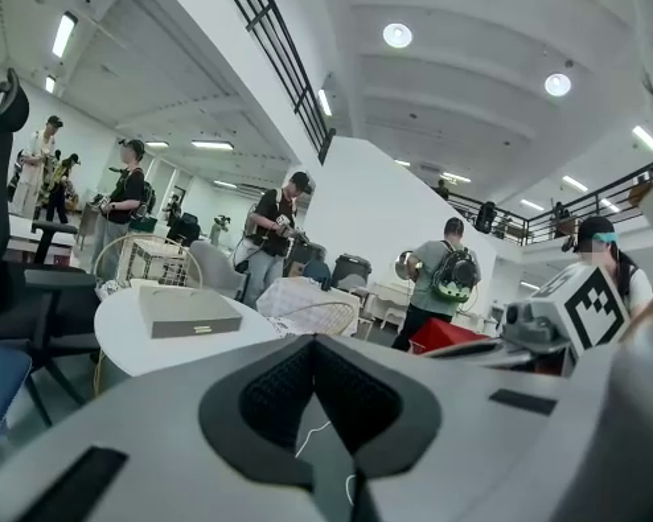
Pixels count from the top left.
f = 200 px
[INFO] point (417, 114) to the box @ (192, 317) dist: 7.02 meters
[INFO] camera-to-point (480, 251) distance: 3.46 meters
